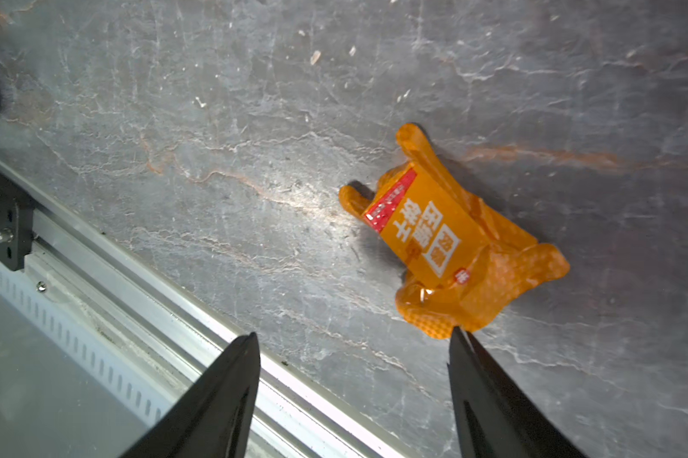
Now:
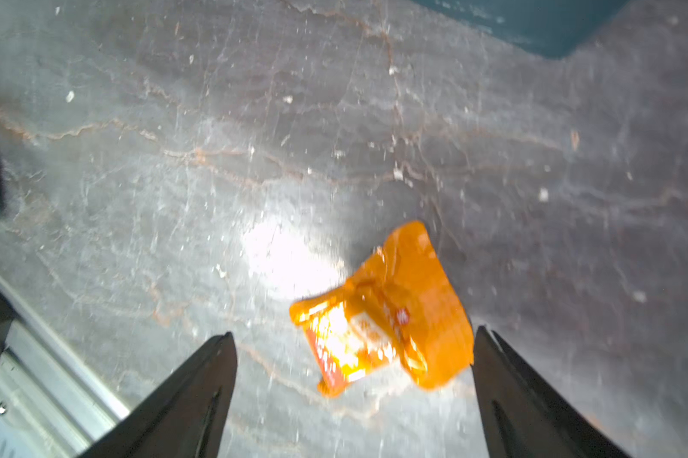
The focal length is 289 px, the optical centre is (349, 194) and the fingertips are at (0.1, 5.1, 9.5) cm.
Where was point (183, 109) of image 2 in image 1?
out of view
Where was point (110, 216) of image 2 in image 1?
[91, 76]
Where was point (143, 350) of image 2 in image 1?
[145, 204]
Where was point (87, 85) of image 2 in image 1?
out of view
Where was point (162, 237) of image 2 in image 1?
[141, 82]
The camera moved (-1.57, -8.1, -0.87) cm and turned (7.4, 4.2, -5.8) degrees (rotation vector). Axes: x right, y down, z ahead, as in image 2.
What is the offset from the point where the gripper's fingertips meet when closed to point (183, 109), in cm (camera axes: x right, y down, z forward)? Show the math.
Match in image 1: out of view, so can't triangulate
Depth: about 18.0 cm
Right of the camera: about -10.3 cm
Down from the camera: about -5.0 cm
From the fingertips = (right, down, depth) - fingertips = (-10.3, -5.0, 18.0) - (0.1, 5.1, 9.5) = (-10.4, -10.1, 8.5) cm
Between the fingers? no
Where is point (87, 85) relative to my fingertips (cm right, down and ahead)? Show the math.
Match in image 1: out of view, so can't triangulate
Depth: about 20.2 cm
Right of the camera: about -18.4 cm
Down from the camera: about -7.2 cm
From the fingertips = (right, down, depth) - fingertips = (-18.4, -7.2, 20.2) - (0.1, 5.1, 9.5) = (-18.5, -12.3, 10.7) cm
Between the fingers? no
